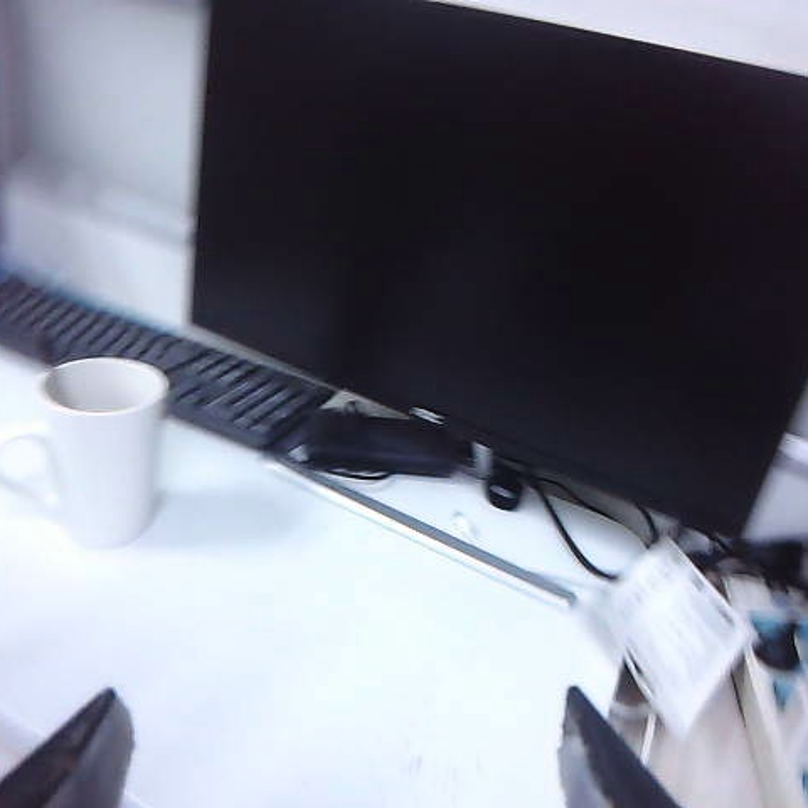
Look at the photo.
Prompt: For a 4 cm opening, is the cup narrow enough?
Response: nope

Prompt: Do you think the black keyboard or the cup is closer to the camera? Tell me briefly.
Response: Looks like the cup.

Prompt: From where this photo was taken, how far away is the power strip? Tell me briefly.
Response: Looks like 56.7 cm.

